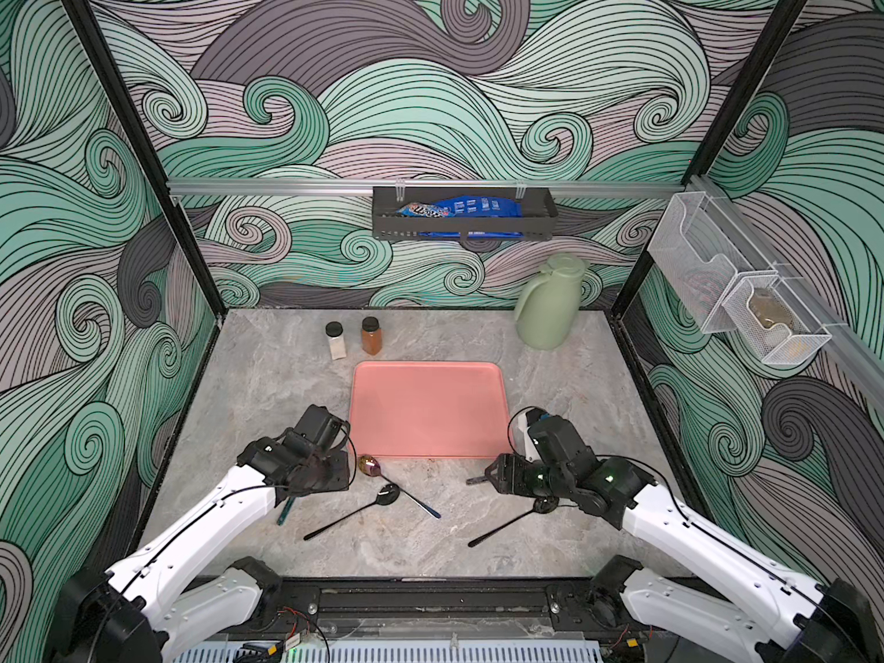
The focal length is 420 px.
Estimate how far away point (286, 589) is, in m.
0.764
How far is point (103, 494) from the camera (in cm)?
79.4
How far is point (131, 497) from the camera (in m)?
0.876
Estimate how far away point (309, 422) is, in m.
0.632
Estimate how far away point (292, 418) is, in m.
1.006
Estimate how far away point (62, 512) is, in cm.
69.9
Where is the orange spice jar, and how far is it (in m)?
(371, 333), 1.069 m
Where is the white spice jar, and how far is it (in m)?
(334, 329), 1.059 m
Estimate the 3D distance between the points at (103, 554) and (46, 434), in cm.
28.5
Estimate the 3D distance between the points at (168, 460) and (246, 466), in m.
0.561
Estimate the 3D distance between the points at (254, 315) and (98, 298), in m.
0.460
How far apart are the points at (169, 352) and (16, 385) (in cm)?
41.3
